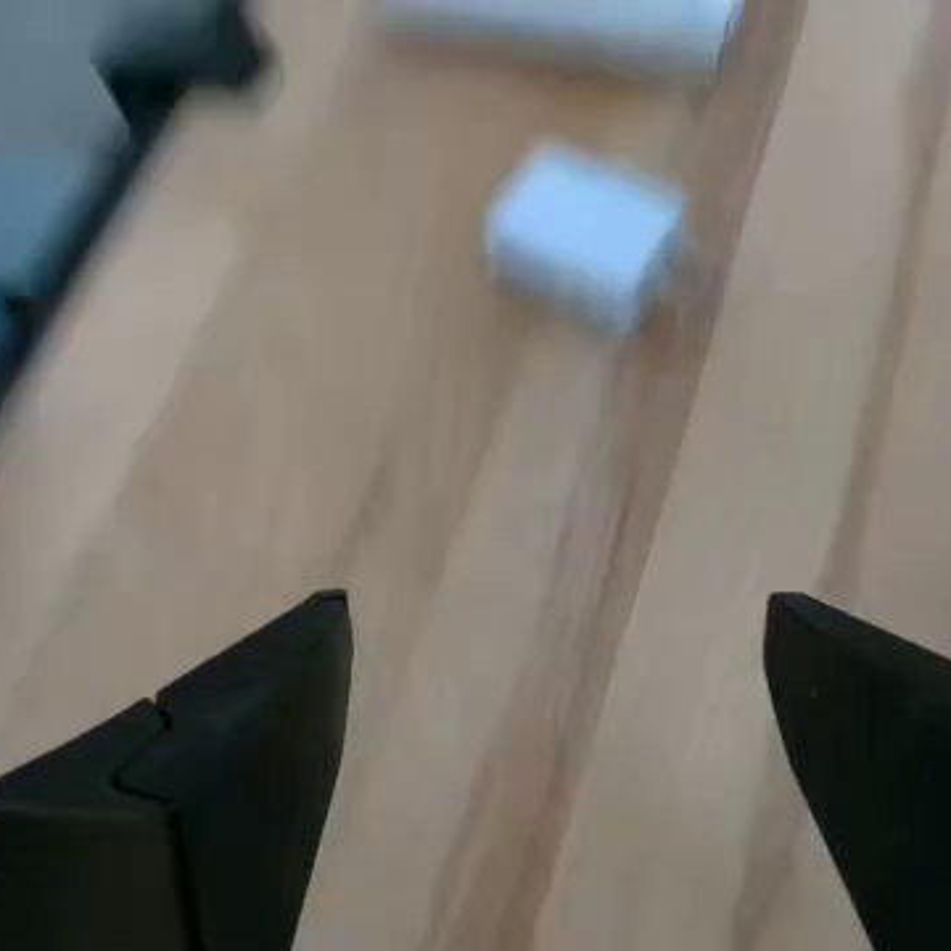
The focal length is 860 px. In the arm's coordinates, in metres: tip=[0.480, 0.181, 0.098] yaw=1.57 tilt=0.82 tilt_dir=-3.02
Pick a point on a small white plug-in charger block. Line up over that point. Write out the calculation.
Small white plug-in charger block: at (585, 215)
Going straight down, the gripper lands at: (574, 744)
Offset right in the image ~ 0.010 m
Offset up in the image ~ 0.130 m
Image right, in the arm's axes = (cos(yaw), sin(yaw)) = (cos(1.57), sin(1.57)) = (0.001, 1.000)
Image up, in the arm's axes = (-sin(yaw), cos(yaw)) = (-1.000, 0.001)
Move = offset right * image right + offset up * image up = 0.010 * (0.001, 1.000) + 0.130 * (-1.000, 0.001) = (-0.130, 0.010) m
Goal = tip + move = (0.480, 0.181) + (-0.130, 0.010) = (0.350, 0.191) m
Distance to move = sqrt((-0.130)**2 + 0.010**2) = 0.130 m
Lined up already (within 0.02 m)? 0.130 >= 0.02, so no
